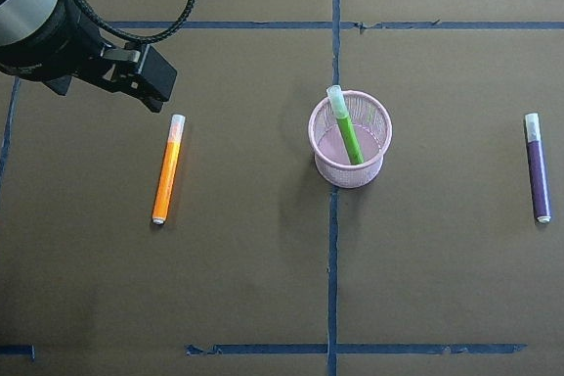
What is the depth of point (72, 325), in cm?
76.3
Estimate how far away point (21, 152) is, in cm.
83.0
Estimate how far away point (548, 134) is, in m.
0.850
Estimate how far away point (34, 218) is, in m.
0.800
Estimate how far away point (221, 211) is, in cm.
81.1
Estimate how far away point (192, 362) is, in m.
0.751
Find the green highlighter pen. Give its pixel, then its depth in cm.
(335, 96), 75.4 cm
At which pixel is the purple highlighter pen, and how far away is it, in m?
(539, 174), 0.816 m
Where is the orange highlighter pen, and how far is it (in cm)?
(176, 128), 84.1 cm
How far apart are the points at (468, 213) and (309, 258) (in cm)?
19.5
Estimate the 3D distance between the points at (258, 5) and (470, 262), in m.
0.424
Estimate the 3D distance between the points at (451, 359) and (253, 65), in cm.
42.5
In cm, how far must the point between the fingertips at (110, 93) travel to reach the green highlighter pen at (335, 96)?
24.2
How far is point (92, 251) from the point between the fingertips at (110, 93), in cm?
26.1
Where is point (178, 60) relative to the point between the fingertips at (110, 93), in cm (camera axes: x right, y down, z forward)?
-0.5, -4.8, 26.0
